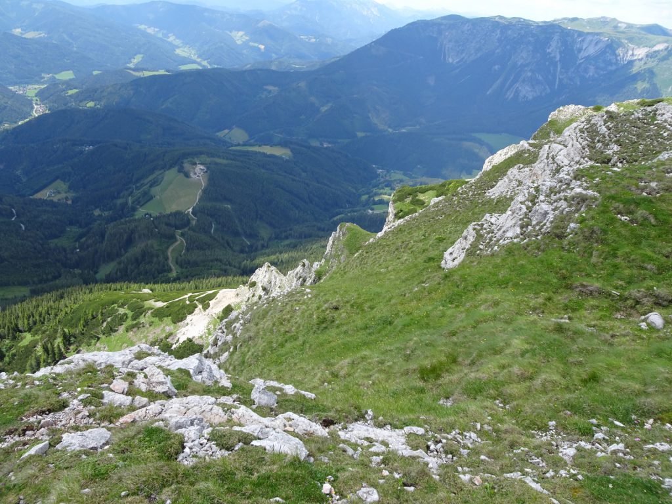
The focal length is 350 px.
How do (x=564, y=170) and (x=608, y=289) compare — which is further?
(x=564, y=170)

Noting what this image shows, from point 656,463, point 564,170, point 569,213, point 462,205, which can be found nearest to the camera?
point 656,463

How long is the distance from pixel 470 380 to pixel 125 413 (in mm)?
20356

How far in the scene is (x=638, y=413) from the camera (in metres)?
17.3

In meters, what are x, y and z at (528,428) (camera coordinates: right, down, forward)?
(10.11, 9.28, 18.41)

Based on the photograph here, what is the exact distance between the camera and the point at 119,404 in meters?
18.5

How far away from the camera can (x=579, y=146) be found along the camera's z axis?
2133 inches

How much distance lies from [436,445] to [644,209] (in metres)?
28.2

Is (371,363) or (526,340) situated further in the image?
(371,363)

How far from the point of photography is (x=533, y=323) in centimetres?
2538

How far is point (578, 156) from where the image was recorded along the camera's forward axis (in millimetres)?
51656

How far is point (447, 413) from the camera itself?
21.0 m

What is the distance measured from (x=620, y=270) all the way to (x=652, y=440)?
15210 millimetres

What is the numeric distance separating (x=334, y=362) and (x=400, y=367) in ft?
23.2

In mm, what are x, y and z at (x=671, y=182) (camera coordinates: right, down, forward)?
(30188, -6285, 31547)

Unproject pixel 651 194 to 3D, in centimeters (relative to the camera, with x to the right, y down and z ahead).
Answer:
(2792, -508, 3106)

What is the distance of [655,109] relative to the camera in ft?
172

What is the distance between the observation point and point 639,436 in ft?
52.5

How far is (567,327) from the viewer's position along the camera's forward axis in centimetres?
2402

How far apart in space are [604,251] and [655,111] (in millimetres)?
40721

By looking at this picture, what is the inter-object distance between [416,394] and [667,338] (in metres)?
15.3

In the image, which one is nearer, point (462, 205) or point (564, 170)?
point (564, 170)

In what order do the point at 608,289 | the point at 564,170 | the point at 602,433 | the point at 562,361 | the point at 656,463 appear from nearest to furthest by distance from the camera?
the point at 656,463
the point at 602,433
the point at 562,361
the point at 608,289
the point at 564,170
